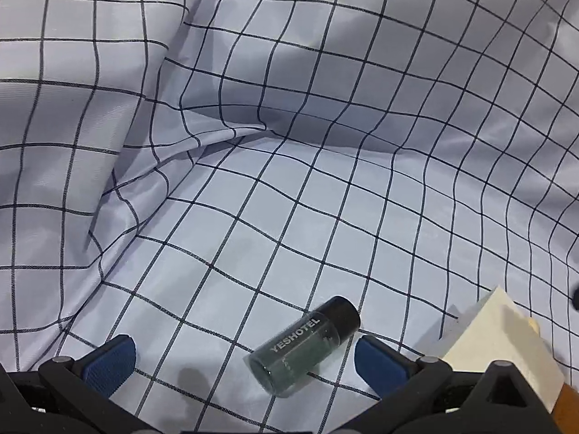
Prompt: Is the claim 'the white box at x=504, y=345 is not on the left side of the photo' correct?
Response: yes

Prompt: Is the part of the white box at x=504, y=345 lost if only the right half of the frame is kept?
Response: no

